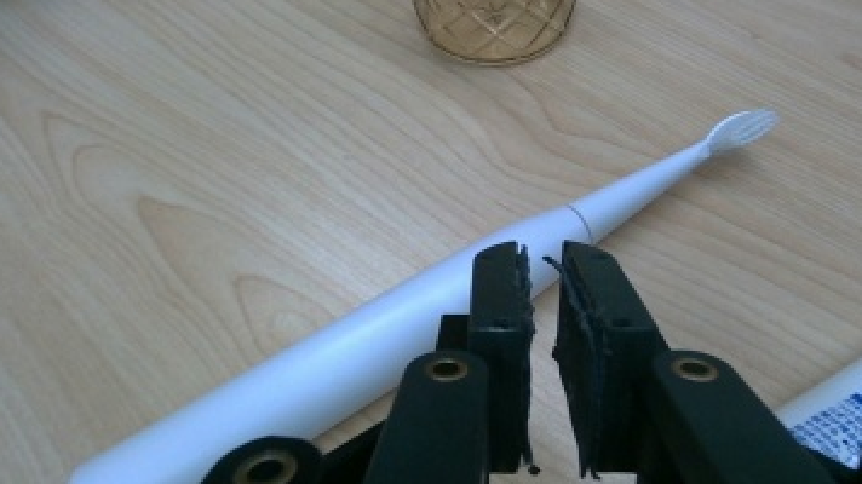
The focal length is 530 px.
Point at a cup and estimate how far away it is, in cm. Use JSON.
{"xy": [492, 3], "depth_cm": 19.9}
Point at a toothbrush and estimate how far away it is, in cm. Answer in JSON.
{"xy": [347, 349], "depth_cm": 14.4}
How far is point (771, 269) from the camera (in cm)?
17.1
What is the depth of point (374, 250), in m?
0.180
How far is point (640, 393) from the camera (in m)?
0.074
